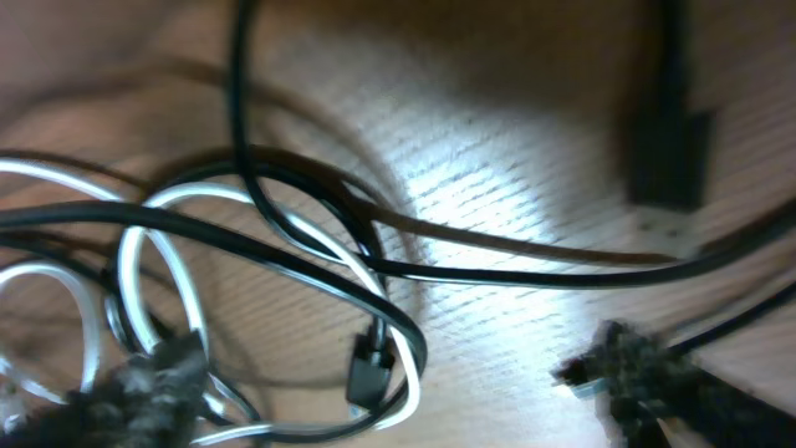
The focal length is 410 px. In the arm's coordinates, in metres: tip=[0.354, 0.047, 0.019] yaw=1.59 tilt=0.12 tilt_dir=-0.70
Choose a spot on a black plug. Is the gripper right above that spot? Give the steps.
Black plug: pixel (368, 368)
Where the gripper would land: (403, 284)
Offset right in the picture ~ -0.011 m
Offset up in the picture ~ -0.034 m
Picture right, in the arm's axes = (cos(yaw), sin(yaw)) = (cos(1.59), sin(1.59)) = (-0.019, 1.000)
Picture up, in the arm's axes = (-sin(yaw), cos(yaw)) = (-1.000, -0.019)
Move = offset right * picture right + offset up * picture up = -0.011 * (-0.019, 1.000) + (-0.034) * (-1.000, -0.019) = (0.034, -0.010) m
Target = tip + move = (0.354, 0.047) + (0.034, -0.010) = (0.388, 0.037) m
Distance to move = sqrt(0.034**2 + (-0.010)**2) = 0.035 m
Lined up (within 0.02 m)? 0.035 >= 0.02, so no
